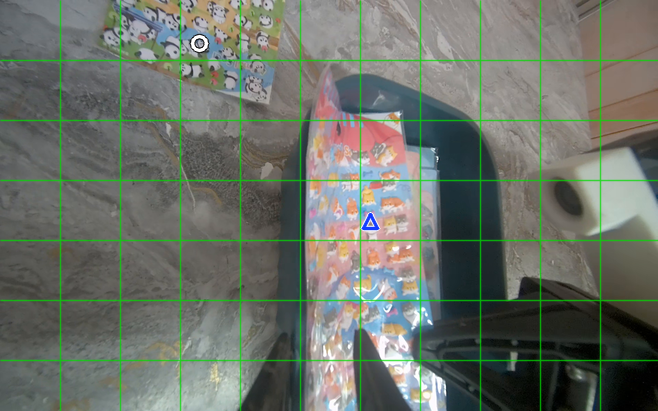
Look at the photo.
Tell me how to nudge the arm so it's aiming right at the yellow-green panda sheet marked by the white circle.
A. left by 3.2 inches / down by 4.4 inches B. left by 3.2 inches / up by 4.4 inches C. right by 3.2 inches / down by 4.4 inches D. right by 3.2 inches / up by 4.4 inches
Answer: B.
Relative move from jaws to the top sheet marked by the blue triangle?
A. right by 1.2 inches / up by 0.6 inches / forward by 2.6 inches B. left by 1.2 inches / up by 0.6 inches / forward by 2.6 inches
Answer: A.
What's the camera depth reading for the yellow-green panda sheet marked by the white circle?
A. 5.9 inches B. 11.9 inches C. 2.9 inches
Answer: A.
